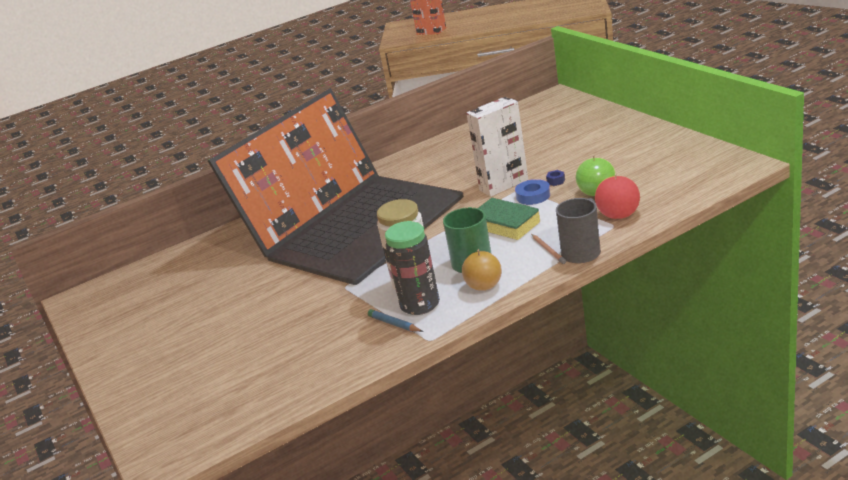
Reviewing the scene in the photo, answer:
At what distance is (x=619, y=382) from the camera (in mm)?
2418

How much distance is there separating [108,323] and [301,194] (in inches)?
16.61

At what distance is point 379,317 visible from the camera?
57.27 inches

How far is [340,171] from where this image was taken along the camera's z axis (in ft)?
6.008

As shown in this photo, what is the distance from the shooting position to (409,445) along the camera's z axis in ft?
7.726

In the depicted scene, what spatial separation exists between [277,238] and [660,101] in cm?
83.3

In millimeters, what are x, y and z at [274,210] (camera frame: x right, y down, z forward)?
(-279, -55, 1713)

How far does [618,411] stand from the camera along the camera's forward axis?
7.629 ft

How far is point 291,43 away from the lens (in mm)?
5571

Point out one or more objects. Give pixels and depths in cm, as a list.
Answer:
- laptop (317, 192): 178.6 cm
- nut (555, 177): 174.2 cm

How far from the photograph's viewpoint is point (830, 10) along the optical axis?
14.588 feet

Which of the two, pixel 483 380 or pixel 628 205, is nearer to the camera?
pixel 628 205

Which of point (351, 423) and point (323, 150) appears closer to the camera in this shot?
point (323, 150)

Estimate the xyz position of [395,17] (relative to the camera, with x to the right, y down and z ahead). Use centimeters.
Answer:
(-17.5, -136.7, 565.0)

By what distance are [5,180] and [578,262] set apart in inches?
147.73

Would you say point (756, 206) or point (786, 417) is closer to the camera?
point (756, 206)

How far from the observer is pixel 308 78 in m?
4.959

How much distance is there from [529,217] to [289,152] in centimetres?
48.3
